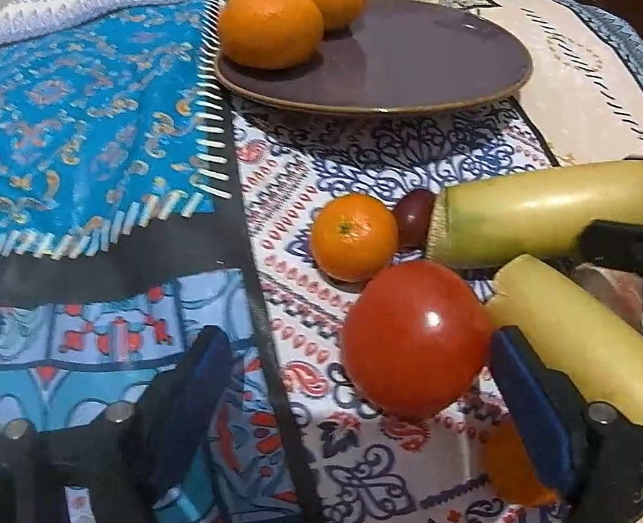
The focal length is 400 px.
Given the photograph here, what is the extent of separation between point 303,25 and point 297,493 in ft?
0.723

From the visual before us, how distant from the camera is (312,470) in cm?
12.1

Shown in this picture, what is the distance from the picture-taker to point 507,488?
103mm

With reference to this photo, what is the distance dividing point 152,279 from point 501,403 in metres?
0.143

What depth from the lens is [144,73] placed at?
0.707 feet

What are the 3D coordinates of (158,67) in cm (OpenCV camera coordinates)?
(-10.5, -11.7, 21.3)

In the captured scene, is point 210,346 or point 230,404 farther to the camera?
point 230,404

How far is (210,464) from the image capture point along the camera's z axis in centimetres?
12.3

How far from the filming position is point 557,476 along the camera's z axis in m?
0.061

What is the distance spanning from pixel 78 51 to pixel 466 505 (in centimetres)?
36.9

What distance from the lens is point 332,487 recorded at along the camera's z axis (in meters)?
0.117

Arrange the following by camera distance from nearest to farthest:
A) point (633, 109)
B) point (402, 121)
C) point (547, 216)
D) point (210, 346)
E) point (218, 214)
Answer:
point (210, 346)
point (547, 216)
point (218, 214)
point (402, 121)
point (633, 109)

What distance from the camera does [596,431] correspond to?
2.41 inches

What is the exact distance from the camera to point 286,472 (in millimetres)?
121

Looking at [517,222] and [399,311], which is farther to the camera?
[517,222]

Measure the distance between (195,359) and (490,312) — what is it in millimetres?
92

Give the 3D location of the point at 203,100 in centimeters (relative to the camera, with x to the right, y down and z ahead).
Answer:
(-6.7, -8.7, 20.1)

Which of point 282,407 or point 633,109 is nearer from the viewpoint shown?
point 282,407

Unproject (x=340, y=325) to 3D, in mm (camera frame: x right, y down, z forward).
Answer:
(7, 24, 150)

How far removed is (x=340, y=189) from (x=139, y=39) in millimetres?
220

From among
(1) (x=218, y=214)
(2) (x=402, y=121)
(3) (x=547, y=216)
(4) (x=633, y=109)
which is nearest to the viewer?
(3) (x=547, y=216)

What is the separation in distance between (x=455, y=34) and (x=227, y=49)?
15.8cm

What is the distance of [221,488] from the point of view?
11.8 cm
